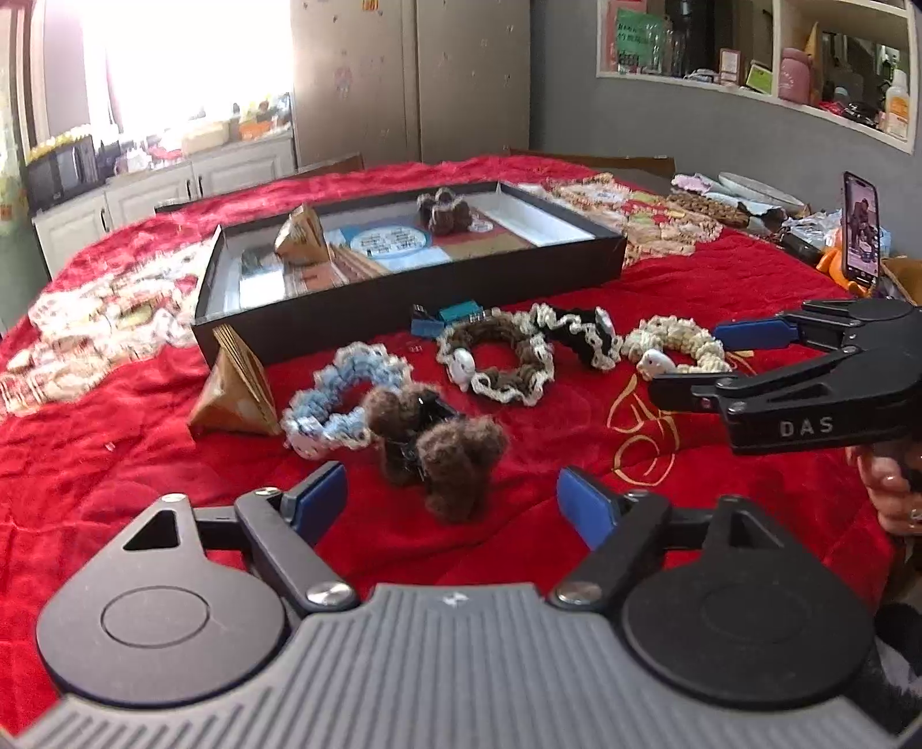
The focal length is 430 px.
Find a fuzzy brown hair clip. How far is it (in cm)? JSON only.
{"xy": [430, 443], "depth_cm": 14.5}
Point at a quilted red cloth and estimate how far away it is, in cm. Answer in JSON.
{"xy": [104, 484], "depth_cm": 16.4}
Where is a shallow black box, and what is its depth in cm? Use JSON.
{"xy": [360, 310], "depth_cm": 25.8}
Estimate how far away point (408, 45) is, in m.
1.206
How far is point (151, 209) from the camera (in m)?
1.436
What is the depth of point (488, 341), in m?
0.263
